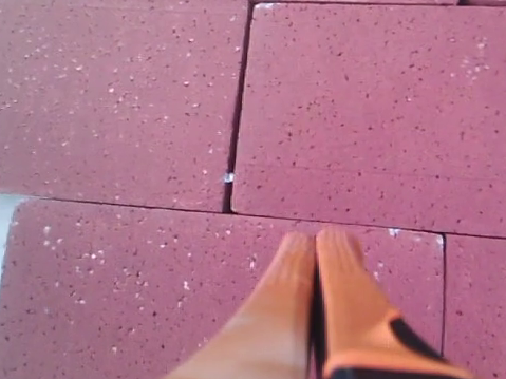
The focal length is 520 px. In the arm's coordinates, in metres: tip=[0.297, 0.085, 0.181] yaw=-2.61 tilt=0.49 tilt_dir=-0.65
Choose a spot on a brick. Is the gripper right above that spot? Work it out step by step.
Brick: at (481, 121)
Going straight down, the gripper lands at: (371, 224)
Offset right in the image ≈ 0.055 m
Offset up in the image ≈ 0.054 m
Image right, in the arm's axes = (cos(yaw), sin(yaw)) = (cos(-2.61), sin(-2.61)) = (-0.862, -0.507)
Image up, in the arm's axes = (-sin(yaw), cos(yaw)) = (0.507, -0.862)
Move = offset right × image right + offset up × image up = 0.055 × (-0.862, -0.507) + 0.054 × (0.507, -0.862) = (-0.020, -0.074) m
New position = tip + move = (0.297, 0.085) + (-0.020, -0.074) = (0.277, 0.011) m
Distance to move = √((-0.020)² + (-0.074)²) = 0.077 m
Lined up (within 0.02 m)? 0.077 ≥ 0.02, so no
